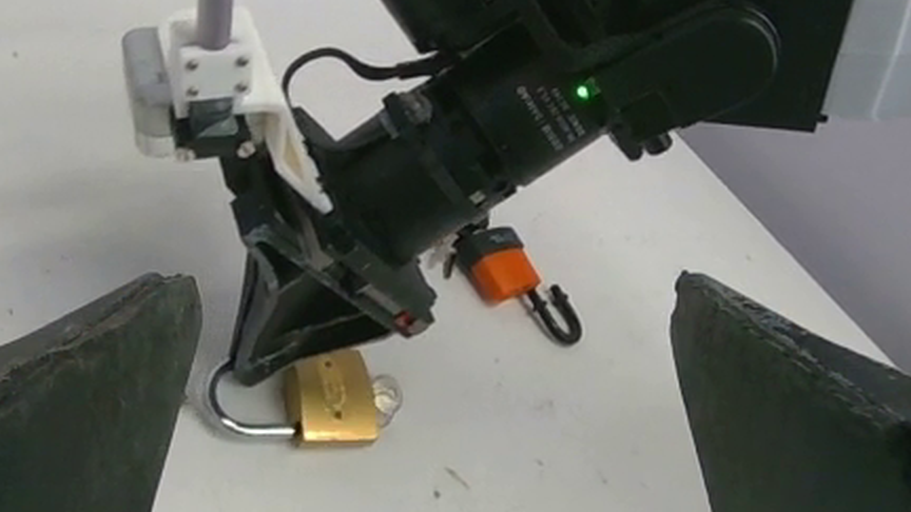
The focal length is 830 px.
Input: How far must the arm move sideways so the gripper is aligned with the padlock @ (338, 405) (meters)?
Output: left 0.042
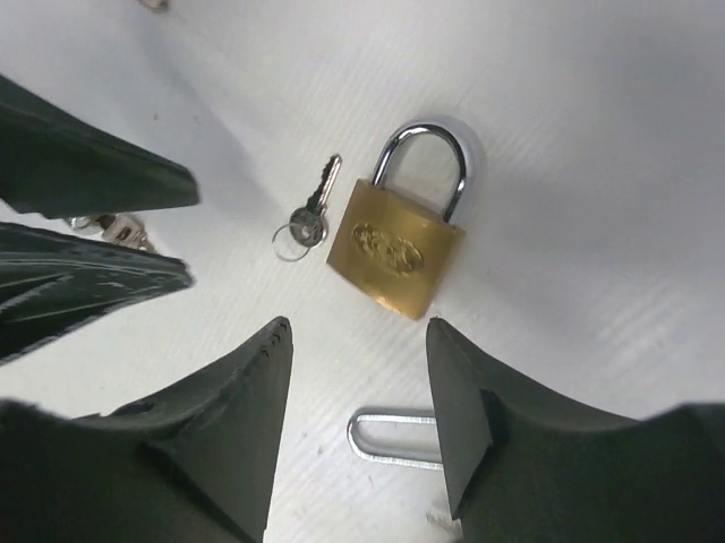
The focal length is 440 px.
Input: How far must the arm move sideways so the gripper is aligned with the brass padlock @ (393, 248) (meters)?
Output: right 0.012
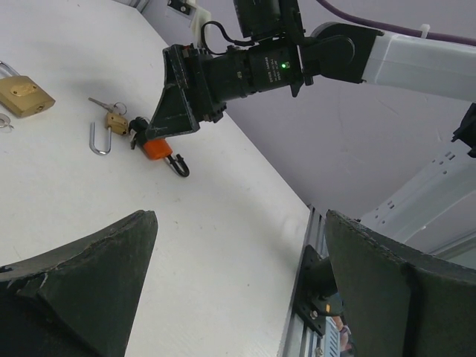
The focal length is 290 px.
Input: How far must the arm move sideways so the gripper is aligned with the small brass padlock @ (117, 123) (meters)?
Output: left 0.169
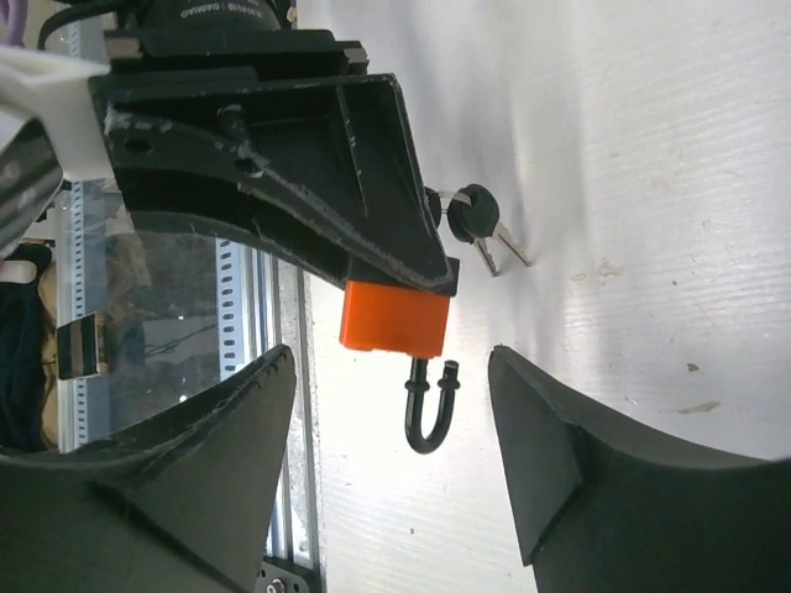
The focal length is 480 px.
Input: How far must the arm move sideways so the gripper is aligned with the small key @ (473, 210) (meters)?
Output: right 0.034
